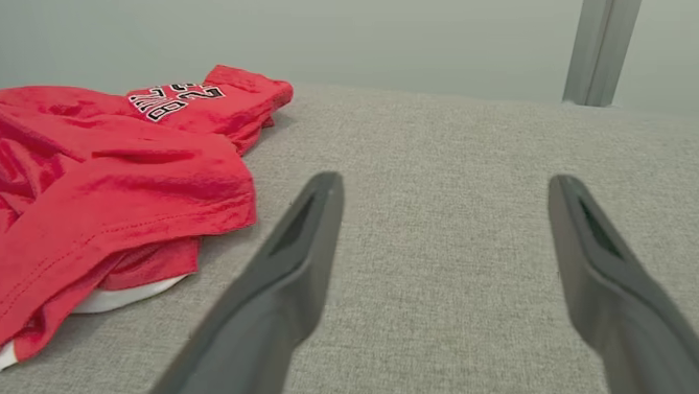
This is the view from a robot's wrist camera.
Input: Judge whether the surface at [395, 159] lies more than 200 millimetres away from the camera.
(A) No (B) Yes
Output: (B)
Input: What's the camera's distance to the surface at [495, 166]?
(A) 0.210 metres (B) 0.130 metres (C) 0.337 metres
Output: (C)
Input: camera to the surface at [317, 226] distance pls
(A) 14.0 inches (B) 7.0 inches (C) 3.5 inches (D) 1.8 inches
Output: (C)
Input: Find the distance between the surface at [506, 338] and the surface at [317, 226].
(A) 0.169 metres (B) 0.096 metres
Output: (A)
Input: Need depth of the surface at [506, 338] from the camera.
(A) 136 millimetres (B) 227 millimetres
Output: (B)
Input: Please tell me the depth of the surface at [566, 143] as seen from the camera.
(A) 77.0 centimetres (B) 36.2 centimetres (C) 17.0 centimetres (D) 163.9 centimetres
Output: (B)
